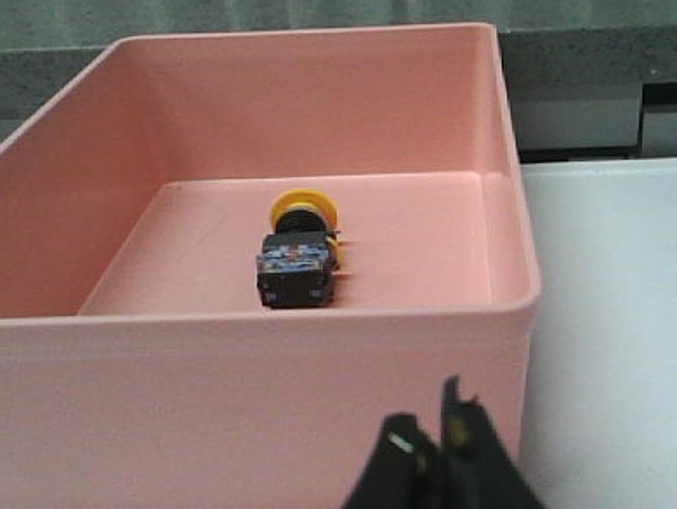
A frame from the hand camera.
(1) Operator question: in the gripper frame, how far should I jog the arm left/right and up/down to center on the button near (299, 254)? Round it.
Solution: The alignment correction needed for the button near (299, 254) in gripper coordinates is 7 cm to the left and 9 cm down.
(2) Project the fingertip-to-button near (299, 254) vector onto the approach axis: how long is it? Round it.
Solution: Along the tool axis, the button near (299, 254) sits beyond the tool tip by 31 cm.
